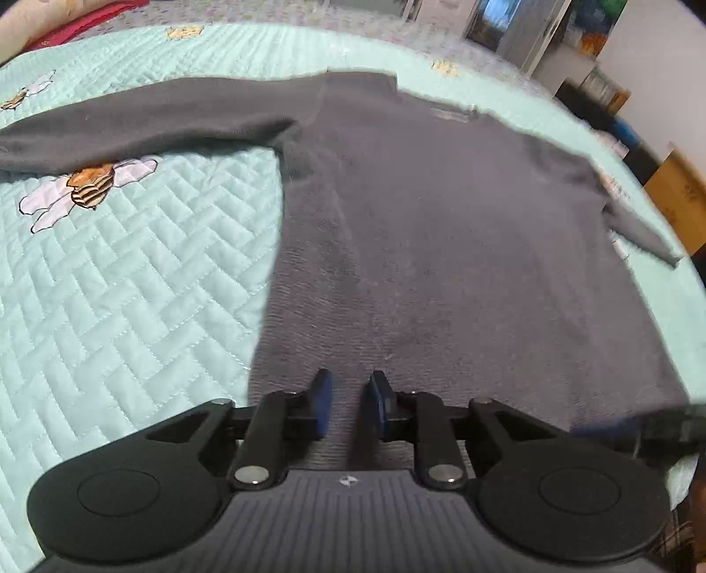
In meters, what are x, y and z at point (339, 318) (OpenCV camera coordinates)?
(-0.004, 0.009, 0.166)

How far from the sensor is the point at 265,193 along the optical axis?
21.8 centimetres

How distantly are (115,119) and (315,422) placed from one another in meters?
0.314

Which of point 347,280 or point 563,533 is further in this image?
point 347,280

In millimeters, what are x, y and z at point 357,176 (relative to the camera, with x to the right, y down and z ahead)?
(8, -92, 233)

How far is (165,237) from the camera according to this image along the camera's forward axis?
0.178 metres

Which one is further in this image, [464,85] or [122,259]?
[464,85]

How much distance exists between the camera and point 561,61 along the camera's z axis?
168.3 cm

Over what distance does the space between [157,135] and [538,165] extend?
0.444m

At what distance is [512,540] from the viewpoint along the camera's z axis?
41mm

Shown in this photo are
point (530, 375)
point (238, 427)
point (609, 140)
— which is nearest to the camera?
point (238, 427)

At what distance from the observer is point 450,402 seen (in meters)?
0.156

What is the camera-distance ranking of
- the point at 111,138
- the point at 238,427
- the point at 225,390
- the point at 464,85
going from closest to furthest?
the point at 238,427 → the point at 225,390 → the point at 111,138 → the point at 464,85

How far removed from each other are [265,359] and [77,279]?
0.128 m

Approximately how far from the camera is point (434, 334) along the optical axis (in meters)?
0.176

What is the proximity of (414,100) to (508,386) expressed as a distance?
14.46 inches

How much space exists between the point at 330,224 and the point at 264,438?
0.147m

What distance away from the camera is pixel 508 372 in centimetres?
17.3

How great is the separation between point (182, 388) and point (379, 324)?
103 millimetres

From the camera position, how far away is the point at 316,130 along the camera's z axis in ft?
0.827

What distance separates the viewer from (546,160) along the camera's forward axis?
365 mm

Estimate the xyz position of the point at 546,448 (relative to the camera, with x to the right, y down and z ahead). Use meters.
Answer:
(0.048, 0.035, 0.063)

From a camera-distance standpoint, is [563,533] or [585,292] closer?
[563,533]
